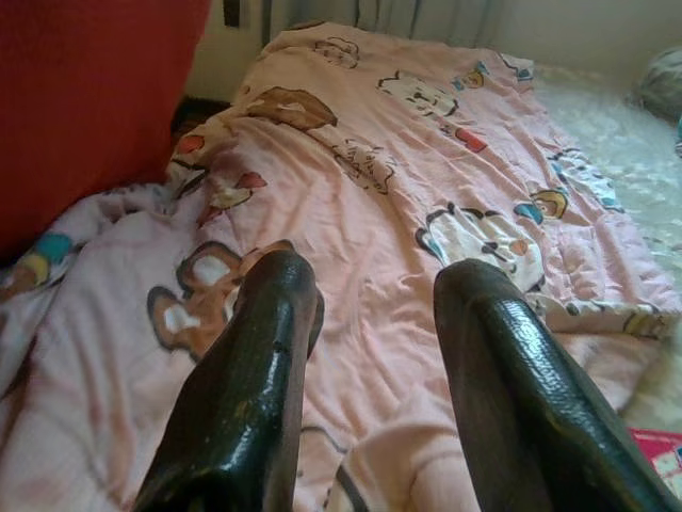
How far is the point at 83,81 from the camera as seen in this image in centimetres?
35.4

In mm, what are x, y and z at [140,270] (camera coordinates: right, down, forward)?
(-199, 11, 425)

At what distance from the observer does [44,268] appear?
377mm

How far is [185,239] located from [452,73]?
0.821 metres

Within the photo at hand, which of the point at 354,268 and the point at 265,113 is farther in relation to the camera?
the point at 265,113

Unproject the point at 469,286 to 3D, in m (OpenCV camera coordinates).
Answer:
(0.025, 0.005, 0.084)

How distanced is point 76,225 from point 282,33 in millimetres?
792

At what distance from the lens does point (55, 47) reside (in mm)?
305

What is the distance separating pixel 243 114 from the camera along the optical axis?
79.6 cm

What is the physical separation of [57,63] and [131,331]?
21.3cm

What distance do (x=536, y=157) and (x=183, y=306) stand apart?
2.299 feet

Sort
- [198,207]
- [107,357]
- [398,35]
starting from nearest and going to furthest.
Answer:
[107,357], [198,207], [398,35]

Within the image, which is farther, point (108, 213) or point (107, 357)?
point (108, 213)

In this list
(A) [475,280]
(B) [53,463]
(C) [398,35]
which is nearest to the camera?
(A) [475,280]

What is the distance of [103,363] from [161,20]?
327mm

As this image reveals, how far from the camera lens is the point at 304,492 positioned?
1.055 ft

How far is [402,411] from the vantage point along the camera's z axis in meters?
0.337

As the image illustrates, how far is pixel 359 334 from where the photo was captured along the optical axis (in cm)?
44.8

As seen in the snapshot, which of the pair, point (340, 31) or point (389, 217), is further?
point (340, 31)

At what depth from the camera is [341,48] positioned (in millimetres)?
1007

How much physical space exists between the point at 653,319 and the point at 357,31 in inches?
37.48

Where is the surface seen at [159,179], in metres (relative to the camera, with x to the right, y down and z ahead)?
(-0.280, -0.122, 0.658)

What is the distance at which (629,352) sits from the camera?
1.508 ft
